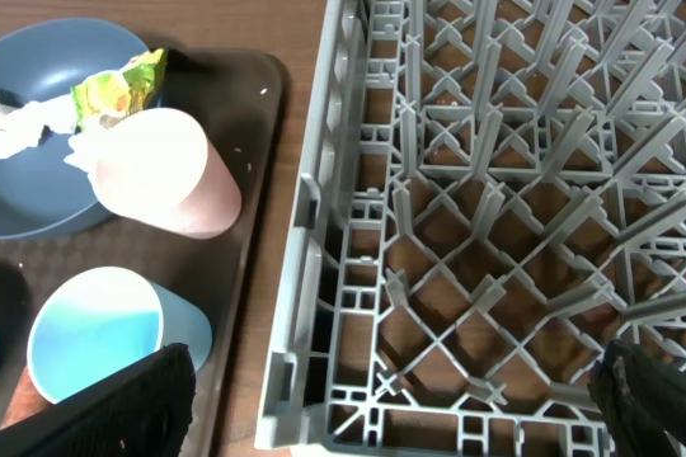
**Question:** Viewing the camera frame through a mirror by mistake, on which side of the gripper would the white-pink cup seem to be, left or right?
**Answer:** right

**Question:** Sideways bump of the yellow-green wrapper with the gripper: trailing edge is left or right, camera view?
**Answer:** right

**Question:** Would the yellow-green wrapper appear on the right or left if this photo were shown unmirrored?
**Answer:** left

